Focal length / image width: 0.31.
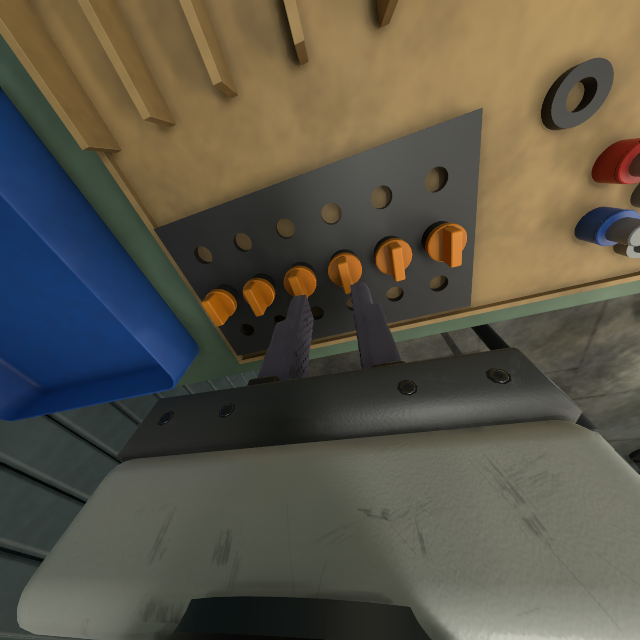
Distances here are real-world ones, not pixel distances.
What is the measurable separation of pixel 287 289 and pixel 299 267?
2.3 cm

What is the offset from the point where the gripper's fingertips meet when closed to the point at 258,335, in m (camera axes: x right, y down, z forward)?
(-0.078, 0.030, 0.107)

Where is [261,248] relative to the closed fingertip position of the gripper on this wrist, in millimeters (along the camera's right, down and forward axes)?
(-60, -53, 52)

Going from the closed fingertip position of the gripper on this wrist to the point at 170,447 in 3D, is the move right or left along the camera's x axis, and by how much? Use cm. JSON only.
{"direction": "left", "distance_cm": 4.7}

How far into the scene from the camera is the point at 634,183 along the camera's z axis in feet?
0.529

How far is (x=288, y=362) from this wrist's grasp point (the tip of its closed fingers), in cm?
6.6

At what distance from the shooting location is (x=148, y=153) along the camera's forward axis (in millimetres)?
179

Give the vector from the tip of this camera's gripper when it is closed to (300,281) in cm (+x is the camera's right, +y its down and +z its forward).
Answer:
(-2.4, -2.0, 3.6)

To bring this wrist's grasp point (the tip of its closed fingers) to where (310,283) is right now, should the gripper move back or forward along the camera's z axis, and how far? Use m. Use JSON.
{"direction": "forward", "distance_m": 0.048}

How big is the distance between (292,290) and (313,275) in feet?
0.079

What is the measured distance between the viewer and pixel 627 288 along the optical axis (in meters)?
0.234

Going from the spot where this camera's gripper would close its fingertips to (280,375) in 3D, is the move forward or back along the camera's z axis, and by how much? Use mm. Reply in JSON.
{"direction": "back", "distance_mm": 62}

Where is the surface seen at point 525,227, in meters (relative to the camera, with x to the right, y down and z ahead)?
(0.179, -0.081, 0.198)

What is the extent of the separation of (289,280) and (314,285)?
0.090 feet

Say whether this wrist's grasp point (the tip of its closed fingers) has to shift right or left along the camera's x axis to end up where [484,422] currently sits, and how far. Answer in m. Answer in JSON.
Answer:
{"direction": "right", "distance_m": 0.026}

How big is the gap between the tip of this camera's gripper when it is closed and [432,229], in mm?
106

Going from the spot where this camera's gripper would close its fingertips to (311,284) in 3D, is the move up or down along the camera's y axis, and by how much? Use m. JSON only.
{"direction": "up", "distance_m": 0.020}

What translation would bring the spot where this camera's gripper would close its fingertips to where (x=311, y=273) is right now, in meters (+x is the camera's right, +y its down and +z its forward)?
(-0.015, -0.028, 0.044)

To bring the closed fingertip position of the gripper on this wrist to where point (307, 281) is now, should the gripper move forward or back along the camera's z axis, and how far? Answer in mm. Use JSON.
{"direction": "forward", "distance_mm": 47}

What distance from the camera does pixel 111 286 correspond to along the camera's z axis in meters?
0.209
